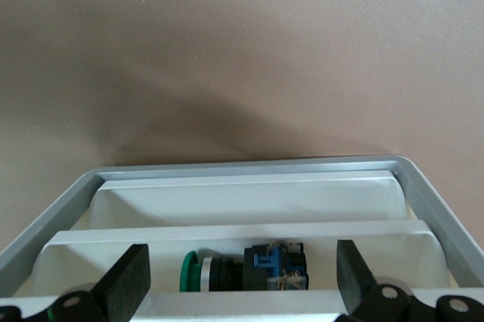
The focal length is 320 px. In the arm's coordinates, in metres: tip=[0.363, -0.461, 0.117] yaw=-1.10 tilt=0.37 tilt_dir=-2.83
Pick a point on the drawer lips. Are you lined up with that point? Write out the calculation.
Drawer lips: at (246, 228)
Spot straight below the gripper: (261, 138)
Gap right in the picture ~ -0.004 m
Gap up in the picture ~ -0.021 m
Picture right, in the arm's axes = (cos(yaw), sin(yaw)) = (cos(-1.10), sin(-1.10)) = (0.454, -0.891)
Picture up, in the arm's axes = (-sin(yaw), cos(yaw)) = (0.891, 0.454)
Move = gap right * picture right + gap up * picture up = -0.004 * (0.454, -0.891) + (-0.021) * (0.891, 0.454) = (-0.021, -0.006) m
Goal = tip + move = (0.363, -0.461) + (-0.021, -0.006) = (0.342, -0.467) m
Length of the move = sqrt((-0.021)**2 + (-0.006)**2) = 0.022 m
Lined up (within 0.02 m)? 0.022 >= 0.02, so no
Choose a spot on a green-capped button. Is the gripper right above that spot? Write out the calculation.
Green-capped button: at (243, 273)
Spot straight below the gripper: (261, 138)
Gap right in the picture ~ -0.002 m
Gap up in the picture ~ -0.027 m
Picture right, in the arm's axes = (cos(yaw), sin(yaw)) = (cos(-1.10), sin(-1.10)) = (0.454, -0.891)
Picture up, in the arm's axes = (-sin(yaw), cos(yaw)) = (0.891, 0.454)
Move = gap right * picture right + gap up * picture up = -0.002 * (0.454, -0.891) + (-0.027) * (0.891, 0.454) = (-0.025, -0.010) m
Goal = tip + move = (0.363, -0.461) + (-0.025, -0.010) = (0.338, -0.471) m
Length of the move = sqrt((-0.025)**2 + (-0.010)**2) = 0.027 m
Lined up (within 0.02 m)? 0.027 >= 0.02, so no
